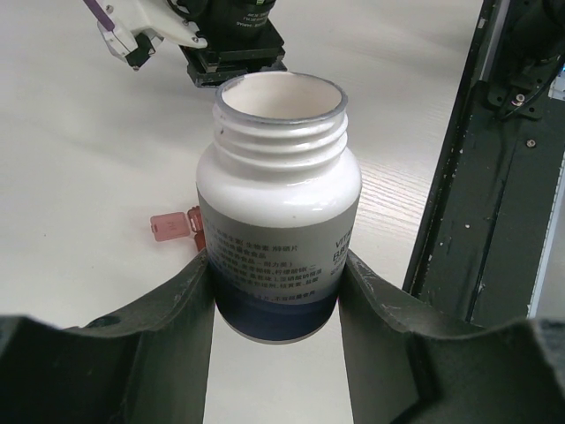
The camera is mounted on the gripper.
Sanity check: how long is the small white pill bottle located at column 279, row 172 really? Answer in centimetres. Leave out the unit.
9.5

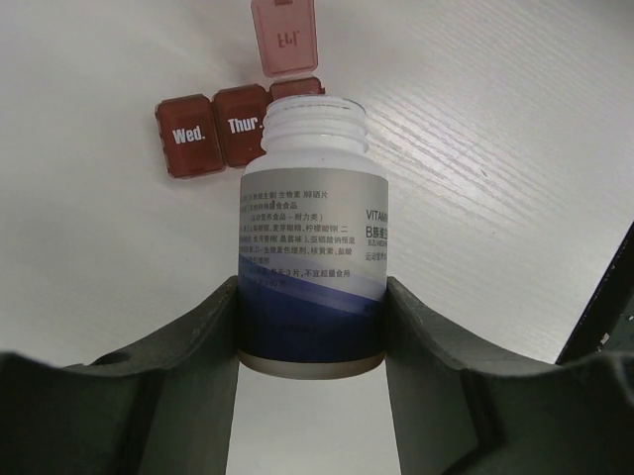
Sanity check: how long is the bottle located at column 313, row 197 really? Answer in centimetres. Leave out the unit.
8.5

